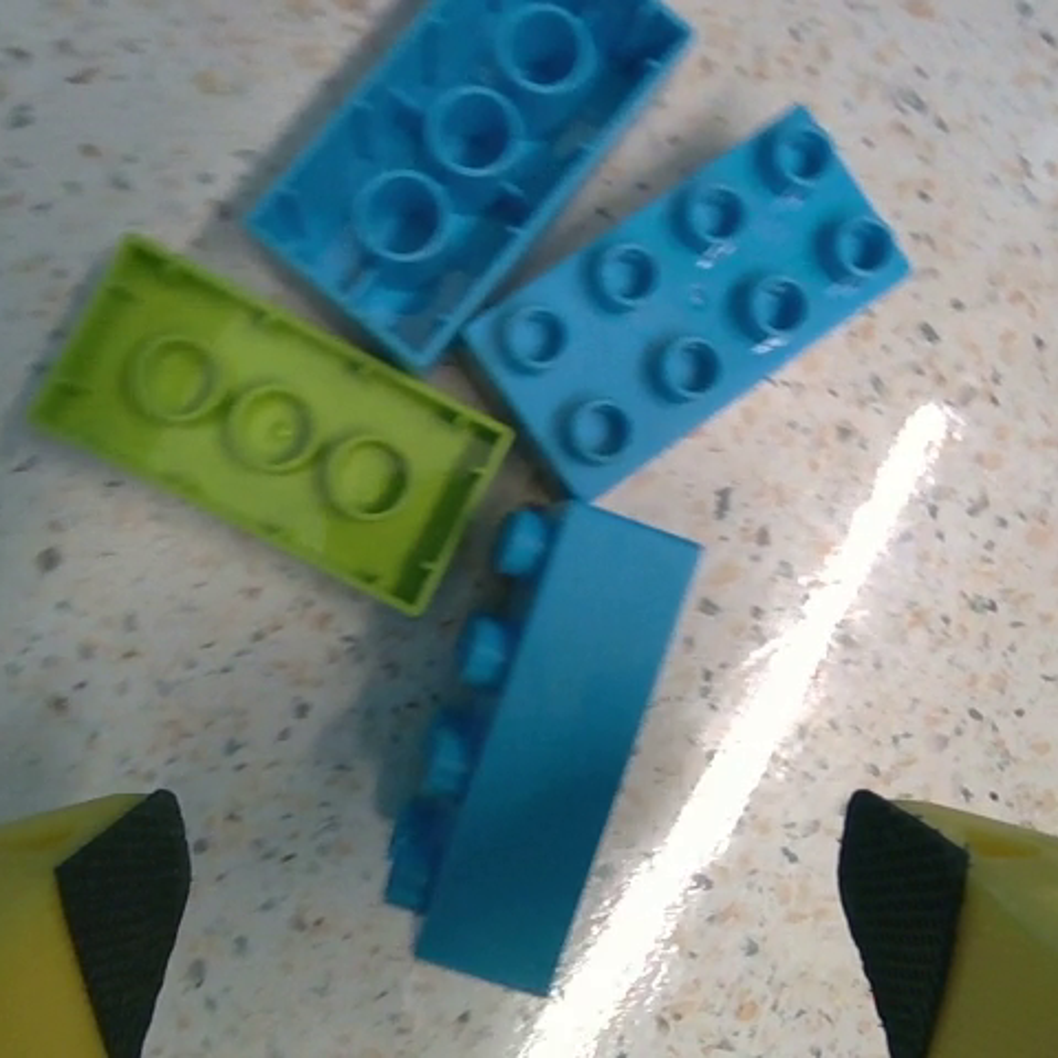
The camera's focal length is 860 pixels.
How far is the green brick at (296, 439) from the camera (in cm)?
12.6
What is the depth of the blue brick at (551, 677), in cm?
11.2
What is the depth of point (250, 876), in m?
0.138
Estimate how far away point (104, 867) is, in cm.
7.6
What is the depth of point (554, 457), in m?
0.125
